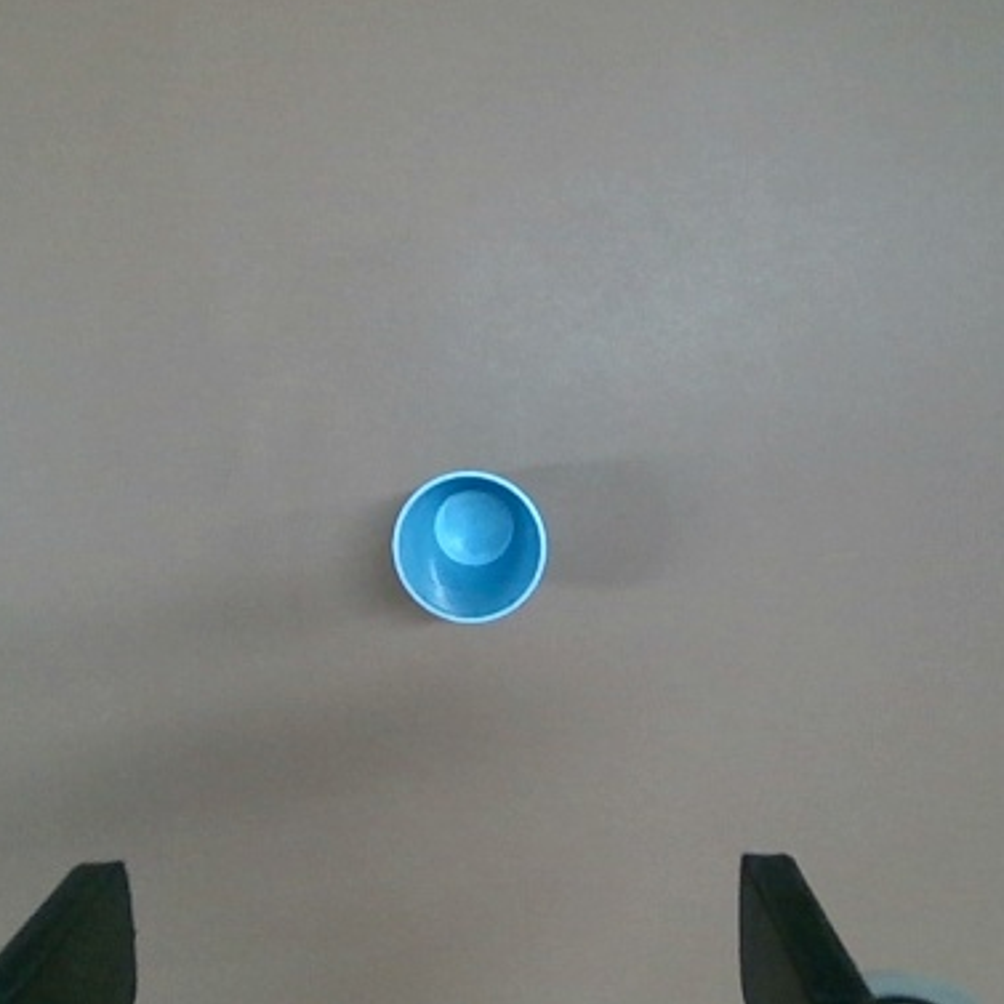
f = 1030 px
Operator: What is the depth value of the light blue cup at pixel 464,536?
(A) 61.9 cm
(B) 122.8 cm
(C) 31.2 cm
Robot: (A) 61.9 cm
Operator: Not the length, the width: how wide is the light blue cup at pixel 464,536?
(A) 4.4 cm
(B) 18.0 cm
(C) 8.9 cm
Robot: (C) 8.9 cm
